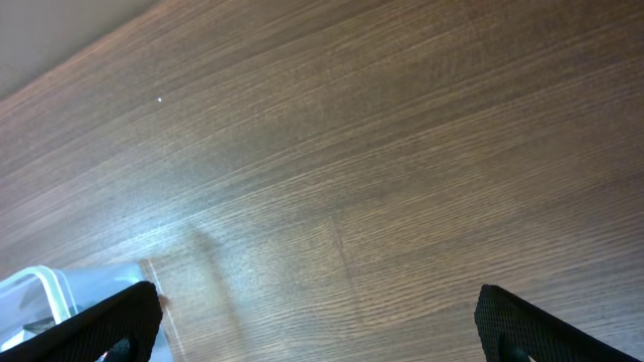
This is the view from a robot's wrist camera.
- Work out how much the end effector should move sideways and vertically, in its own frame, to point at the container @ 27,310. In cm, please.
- 31.4 centimetres to the left; 20.1 centimetres down
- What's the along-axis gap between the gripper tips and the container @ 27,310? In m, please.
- Around 0.184 metres
